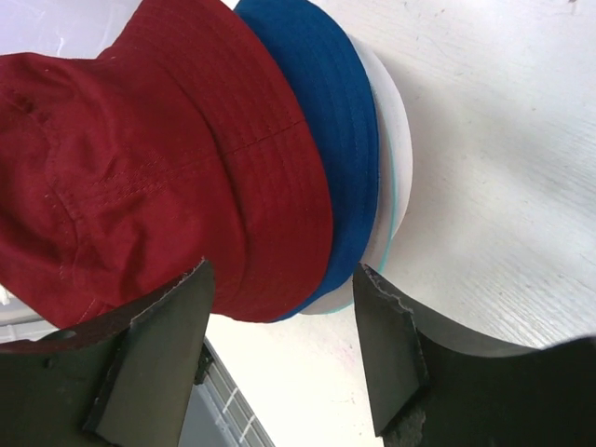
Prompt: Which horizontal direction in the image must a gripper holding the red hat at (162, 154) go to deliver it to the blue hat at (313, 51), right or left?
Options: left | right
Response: right

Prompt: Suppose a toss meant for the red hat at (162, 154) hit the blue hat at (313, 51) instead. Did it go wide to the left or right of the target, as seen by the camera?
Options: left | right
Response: right

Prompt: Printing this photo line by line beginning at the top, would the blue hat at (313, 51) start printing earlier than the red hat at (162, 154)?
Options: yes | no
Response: yes

